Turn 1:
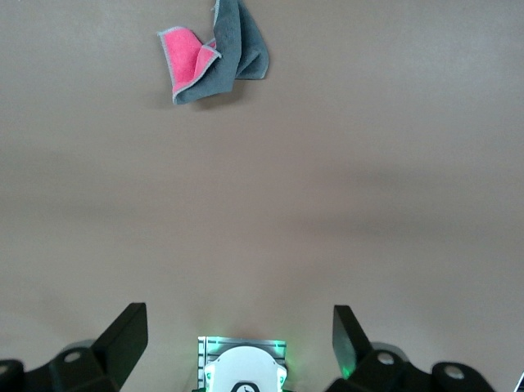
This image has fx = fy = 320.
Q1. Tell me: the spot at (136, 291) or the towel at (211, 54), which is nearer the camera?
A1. towel at (211, 54)

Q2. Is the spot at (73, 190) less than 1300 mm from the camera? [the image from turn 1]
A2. Yes

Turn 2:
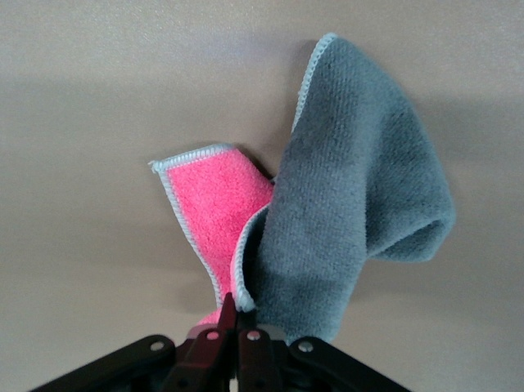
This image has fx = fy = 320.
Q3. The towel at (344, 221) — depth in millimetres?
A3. 143

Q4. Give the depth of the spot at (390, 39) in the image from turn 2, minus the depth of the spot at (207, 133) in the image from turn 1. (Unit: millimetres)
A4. -388

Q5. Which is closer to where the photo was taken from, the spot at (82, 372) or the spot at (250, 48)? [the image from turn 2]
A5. spot at (82, 372)

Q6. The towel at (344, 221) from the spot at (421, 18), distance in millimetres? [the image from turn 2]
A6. 108

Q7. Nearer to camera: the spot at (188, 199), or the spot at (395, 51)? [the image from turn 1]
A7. spot at (395, 51)

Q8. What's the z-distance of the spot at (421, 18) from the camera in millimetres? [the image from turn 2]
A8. 154

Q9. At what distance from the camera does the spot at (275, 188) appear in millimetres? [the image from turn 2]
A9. 154

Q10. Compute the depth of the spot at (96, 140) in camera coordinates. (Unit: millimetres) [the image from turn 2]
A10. 193

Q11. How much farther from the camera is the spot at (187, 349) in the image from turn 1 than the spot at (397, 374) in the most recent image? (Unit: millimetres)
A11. 473

